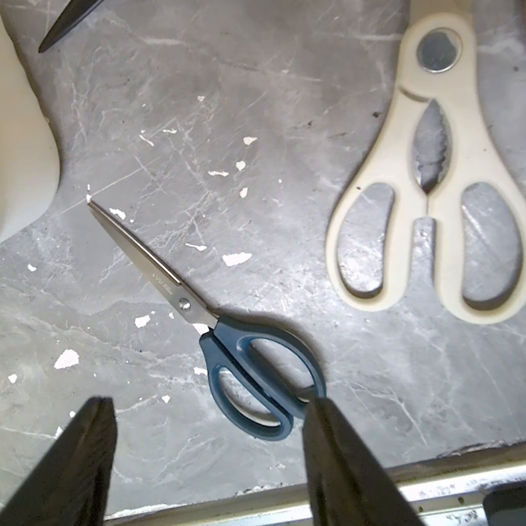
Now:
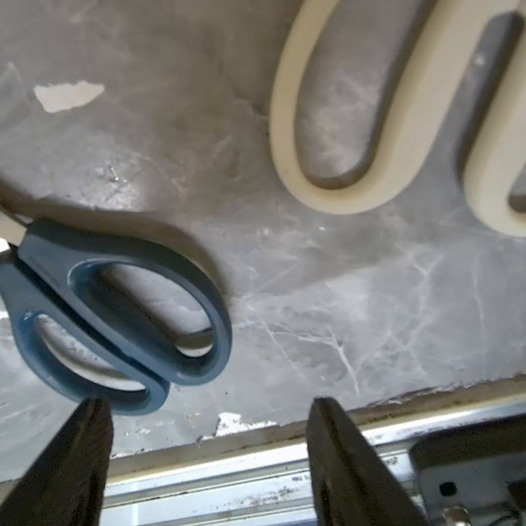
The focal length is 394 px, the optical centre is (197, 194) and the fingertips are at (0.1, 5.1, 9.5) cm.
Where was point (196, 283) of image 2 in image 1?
[302, 351]
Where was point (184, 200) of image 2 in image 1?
[291, 306]
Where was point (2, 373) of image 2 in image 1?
[197, 411]
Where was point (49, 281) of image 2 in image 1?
[227, 347]
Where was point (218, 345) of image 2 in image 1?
[318, 393]
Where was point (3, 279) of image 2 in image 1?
[206, 346]
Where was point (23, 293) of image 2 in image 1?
[215, 354]
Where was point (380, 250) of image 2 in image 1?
[406, 334]
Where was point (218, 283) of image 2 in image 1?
[315, 354]
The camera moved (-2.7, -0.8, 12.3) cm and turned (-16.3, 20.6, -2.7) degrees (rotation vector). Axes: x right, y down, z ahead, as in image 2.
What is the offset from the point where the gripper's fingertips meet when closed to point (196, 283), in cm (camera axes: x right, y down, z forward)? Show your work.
In image 1: (302, 351)
Lens distortion: small, but non-square pixels can throw off triangulation
Estimated depth ≈ 11.5 cm
Right of the camera ≈ 0.0 cm
Down from the camera ≈ 2.4 cm
From the fingertips = (right, down, depth) - fingertips = (0.0, 2.4, 11.5) - (0.1, 5.1, 9.5) = (-0.1, -2.7, 2.0) cm
Would the fingertips close on that exact spot? no
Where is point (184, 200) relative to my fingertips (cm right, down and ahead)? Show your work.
In image 1: (291, 306)
Lens distortion: small, but non-square pixels can throw off triangulation
Estimated depth ≈ 10.8 cm
Right of the camera = (x - centre x) * depth / focal length = (184 - 197) * 10.8 / 394 = -0.4 cm
Down from the camera = (y - centre y) * depth / focal length = (200 - 194) * 10.8 / 394 = 0.2 cm
From the fingertips = (right, down, depth) - fingertips = (-0.4, 0.2, 10.8) - (0.1, 5.1, 9.5) = (-0.5, -4.9, 1.3) cm
Would the fingertips close on that exact spot? no
